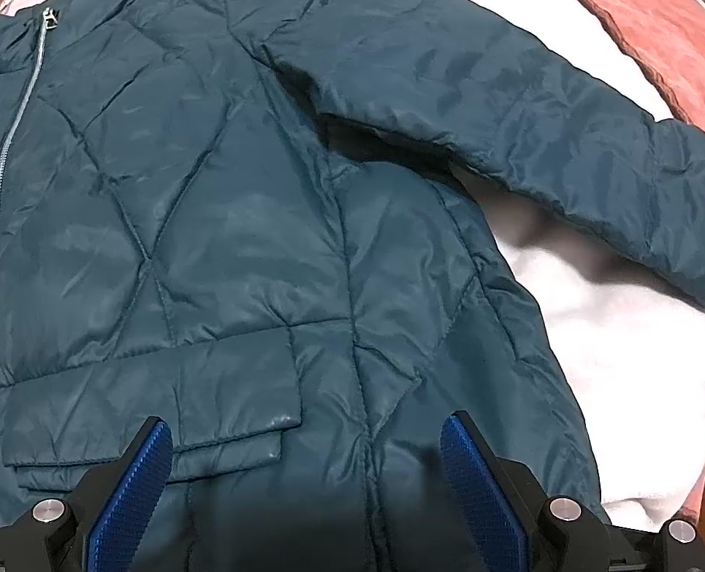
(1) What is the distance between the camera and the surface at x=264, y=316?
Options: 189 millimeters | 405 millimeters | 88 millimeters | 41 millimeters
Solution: 189 millimeters
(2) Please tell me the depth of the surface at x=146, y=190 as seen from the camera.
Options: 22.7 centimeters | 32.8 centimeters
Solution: 22.7 centimeters
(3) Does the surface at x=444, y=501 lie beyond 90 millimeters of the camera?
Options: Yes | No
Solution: Yes
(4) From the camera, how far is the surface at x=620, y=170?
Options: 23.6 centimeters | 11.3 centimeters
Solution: 23.6 centimeters
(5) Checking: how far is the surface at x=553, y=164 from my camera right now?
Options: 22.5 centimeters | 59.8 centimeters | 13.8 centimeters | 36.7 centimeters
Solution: 22.5 centimeters
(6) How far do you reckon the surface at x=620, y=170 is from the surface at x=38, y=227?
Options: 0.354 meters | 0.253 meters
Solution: 0.354 meters
